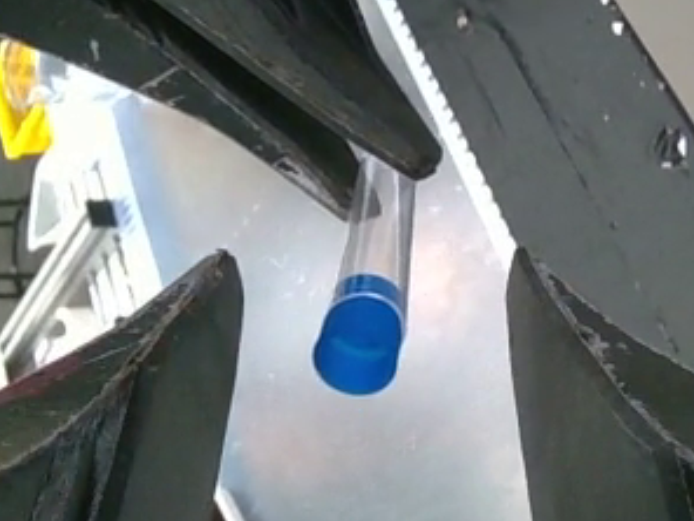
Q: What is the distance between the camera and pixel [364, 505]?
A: It's 59.1 cm away.
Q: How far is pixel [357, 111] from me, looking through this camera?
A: That's 17.5 cm.
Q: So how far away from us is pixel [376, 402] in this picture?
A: The depth is 58.0 cm.
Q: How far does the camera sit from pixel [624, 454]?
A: Close to 8.0 cm.
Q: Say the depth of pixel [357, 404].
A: The depth is 59.4 cm.
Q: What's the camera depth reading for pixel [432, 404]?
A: Maybe 54.2 cm.
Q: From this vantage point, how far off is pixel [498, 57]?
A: That's 49.0 cm.
